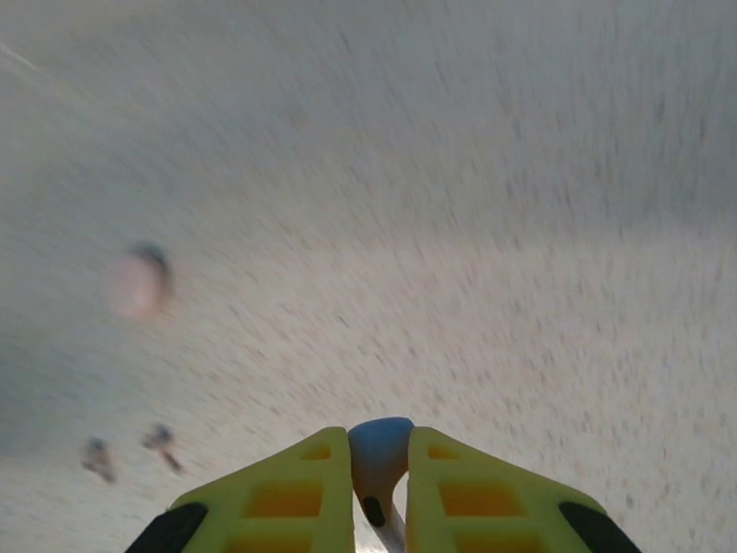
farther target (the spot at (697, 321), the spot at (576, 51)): the spot at (576, 51)
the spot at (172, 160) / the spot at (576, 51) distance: 28.9 cm
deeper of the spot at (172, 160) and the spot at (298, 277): the spot at (172, 160)
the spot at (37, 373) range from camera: 36.9 cm
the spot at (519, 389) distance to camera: 25.0 cm
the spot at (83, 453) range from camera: 34.1 cm
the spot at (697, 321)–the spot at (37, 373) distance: 45.8 cm
